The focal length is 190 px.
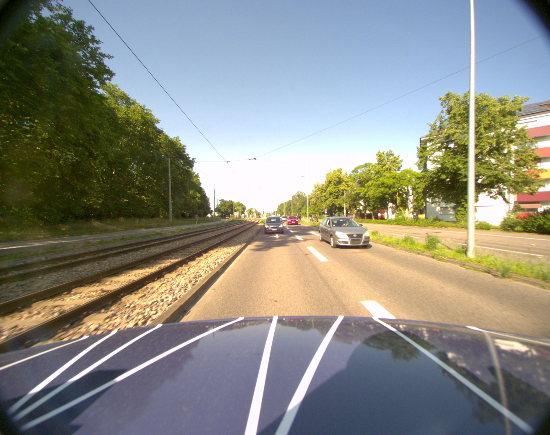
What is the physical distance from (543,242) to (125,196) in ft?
136

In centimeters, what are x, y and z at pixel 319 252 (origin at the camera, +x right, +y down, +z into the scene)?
(180, 137, 799)

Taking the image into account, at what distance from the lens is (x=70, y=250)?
26.6 feet

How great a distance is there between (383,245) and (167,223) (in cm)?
2591

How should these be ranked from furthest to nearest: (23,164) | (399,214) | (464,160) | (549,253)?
(399,214)
(464,160)
(23,164)
(549,253)

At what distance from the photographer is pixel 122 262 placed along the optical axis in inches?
264

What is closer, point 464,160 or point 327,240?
point 327,240

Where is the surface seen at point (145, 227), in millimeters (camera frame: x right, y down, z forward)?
(-13770, 814, 20285)

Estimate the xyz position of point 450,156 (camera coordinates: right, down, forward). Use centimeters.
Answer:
(1584, -575, 1753)

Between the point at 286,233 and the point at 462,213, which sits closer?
the point at 286,233

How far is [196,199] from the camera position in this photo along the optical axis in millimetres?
74261

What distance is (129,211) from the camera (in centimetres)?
2895

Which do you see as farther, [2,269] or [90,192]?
[90,192]

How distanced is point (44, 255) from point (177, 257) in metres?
4.72

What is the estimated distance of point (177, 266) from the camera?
218 inches

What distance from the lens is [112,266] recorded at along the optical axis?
6.15 metres

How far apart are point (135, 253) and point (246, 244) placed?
5.10 metres

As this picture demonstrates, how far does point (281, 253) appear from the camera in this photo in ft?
28.5

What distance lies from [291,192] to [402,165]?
34.8m

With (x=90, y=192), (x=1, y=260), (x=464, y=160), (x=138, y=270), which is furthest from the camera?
(x=90, y=192)

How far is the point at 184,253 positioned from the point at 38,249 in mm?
6388

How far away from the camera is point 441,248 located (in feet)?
23.5

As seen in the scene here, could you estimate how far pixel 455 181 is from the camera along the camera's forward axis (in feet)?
62.5
